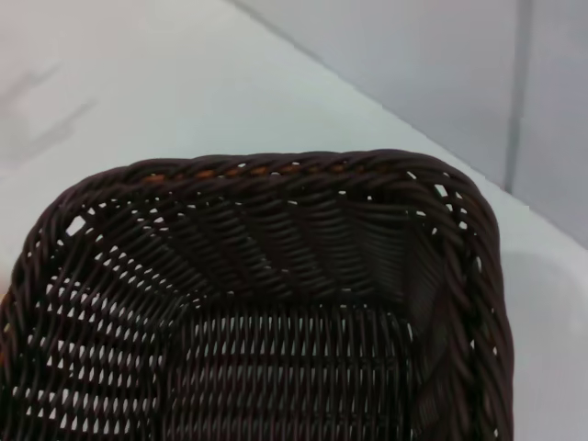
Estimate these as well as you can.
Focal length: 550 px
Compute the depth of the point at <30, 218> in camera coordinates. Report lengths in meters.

0.429

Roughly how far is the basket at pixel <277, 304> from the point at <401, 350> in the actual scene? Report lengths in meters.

0.079

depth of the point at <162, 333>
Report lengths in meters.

0.342

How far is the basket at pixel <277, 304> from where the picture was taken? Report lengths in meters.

0.342

